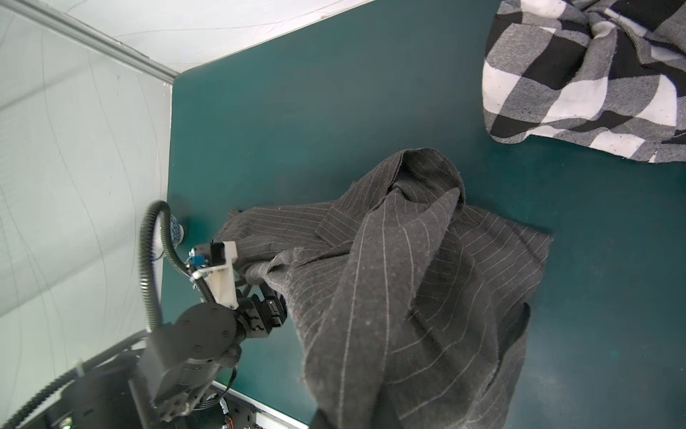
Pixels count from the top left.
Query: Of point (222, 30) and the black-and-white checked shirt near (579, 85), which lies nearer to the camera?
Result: That would be the black-and-white checked shirt near (579, 85).
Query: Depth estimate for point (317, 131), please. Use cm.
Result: Point (317, 131) sits about 46.7 cm away.
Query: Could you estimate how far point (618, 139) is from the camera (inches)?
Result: The depth is 9.9 in.
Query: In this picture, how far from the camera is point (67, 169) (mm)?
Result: About 528 mm.
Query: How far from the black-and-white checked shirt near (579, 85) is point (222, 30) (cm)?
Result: It comes to 63.8 cm.
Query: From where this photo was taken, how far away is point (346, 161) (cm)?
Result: About 43.4 cm from the camera.
